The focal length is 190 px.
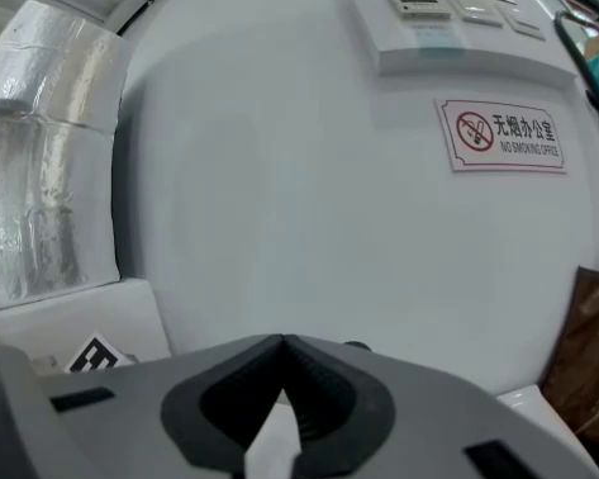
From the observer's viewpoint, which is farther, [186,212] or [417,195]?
[186,212]

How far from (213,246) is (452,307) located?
1.322 ft

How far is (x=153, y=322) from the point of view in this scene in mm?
320

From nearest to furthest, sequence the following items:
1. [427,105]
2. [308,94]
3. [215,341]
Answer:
1. [427,105]
2. [308,94]
3. [215,341]

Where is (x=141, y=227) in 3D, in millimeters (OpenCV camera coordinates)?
(-398, -32, 390)

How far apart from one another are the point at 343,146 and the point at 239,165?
0.572 feet

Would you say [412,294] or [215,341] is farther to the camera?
[215,341]

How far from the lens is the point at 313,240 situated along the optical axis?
0.283 meters

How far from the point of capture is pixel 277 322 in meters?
0.304

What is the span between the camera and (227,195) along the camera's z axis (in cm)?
31.8

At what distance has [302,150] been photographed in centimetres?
28.1

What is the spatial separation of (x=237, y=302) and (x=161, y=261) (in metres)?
0.220

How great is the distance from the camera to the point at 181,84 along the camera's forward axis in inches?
13.49

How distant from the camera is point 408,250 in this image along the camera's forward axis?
0.818 ft

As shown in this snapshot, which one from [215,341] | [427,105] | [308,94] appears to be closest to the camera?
[427,105]

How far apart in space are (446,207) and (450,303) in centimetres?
13.5

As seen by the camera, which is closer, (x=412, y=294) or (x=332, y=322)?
(x=412, y=294)

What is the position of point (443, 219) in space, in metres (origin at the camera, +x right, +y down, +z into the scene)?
(0.199, -0.027, 0.234)

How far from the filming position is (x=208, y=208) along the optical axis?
1.083 feet

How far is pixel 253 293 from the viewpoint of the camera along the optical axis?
0.313 m

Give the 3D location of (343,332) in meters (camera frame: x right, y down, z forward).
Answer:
(0.070, 0.142, 0.276)

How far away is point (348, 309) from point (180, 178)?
0.406 meters

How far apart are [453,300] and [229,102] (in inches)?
19.98
